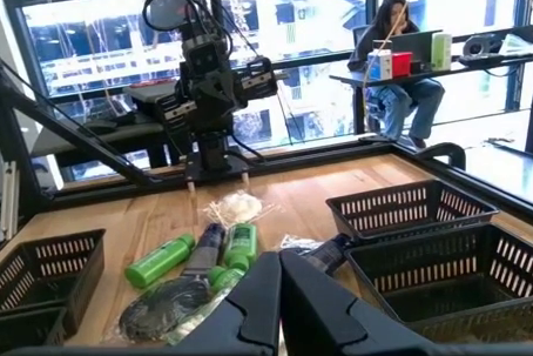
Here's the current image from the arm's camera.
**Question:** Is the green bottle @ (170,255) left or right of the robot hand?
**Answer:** left

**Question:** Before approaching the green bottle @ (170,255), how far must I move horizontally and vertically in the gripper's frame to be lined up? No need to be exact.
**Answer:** left by 0.11 m; down by 0.17 m

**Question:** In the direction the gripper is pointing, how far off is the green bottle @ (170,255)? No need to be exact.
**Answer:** around 0.32 m

